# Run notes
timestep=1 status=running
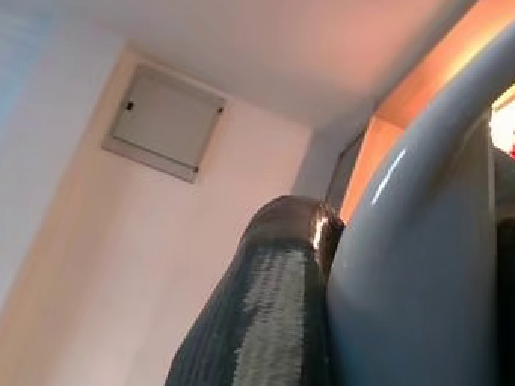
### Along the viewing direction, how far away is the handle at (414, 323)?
I'd estimate 63 mm.

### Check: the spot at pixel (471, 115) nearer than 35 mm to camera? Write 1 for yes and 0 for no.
0

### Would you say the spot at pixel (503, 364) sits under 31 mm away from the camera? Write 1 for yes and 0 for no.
0

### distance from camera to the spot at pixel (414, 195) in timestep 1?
Roughly 63 mm.

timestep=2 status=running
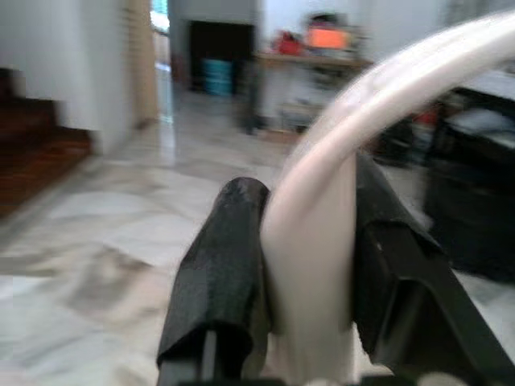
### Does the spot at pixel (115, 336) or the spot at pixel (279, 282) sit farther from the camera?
The spot at pixel (115, 336), it's more distant.

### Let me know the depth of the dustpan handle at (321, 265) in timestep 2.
Around 63 mm.

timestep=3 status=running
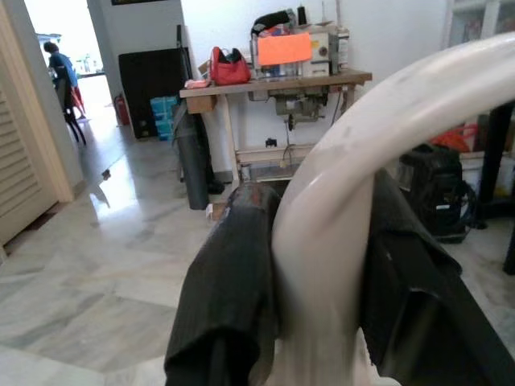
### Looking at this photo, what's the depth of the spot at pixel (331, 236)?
60 mm, roughly.

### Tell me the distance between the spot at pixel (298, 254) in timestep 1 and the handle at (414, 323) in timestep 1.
19 mm or so.

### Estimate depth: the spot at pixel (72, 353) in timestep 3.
Estimated at 1004 mm.

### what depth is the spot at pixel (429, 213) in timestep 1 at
63 mm.

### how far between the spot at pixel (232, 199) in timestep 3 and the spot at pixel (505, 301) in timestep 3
Looks like 1300 mm.

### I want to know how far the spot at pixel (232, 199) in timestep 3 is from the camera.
Depth: 80 mm.

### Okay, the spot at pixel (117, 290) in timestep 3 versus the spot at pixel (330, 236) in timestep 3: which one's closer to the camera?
I'd say the spot at pixel (330, 236) in timestep 3.

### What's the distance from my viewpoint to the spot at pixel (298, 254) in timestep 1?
The camera is 77 mm from the spot at pixel (298, 254) in timestep 1.

